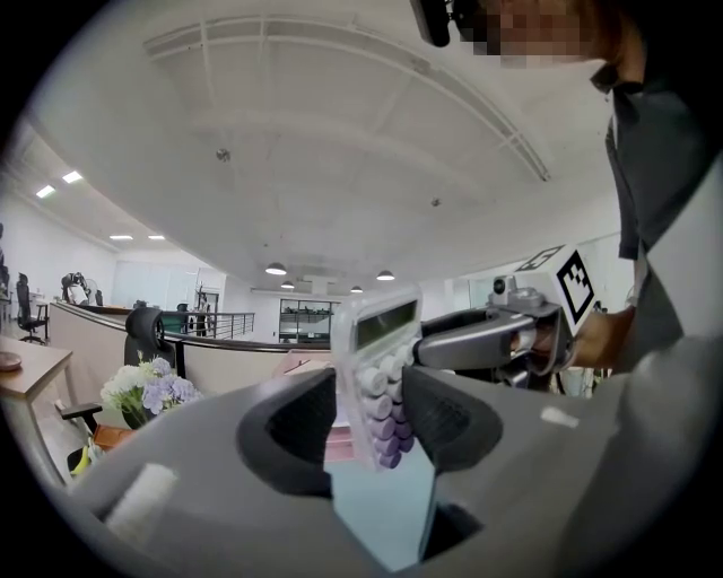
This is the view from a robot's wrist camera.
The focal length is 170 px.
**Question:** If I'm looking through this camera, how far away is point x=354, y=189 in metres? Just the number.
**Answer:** 3.06

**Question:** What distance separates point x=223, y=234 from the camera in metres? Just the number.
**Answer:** 3.29

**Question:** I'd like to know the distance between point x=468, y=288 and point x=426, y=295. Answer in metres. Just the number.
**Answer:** 1.48

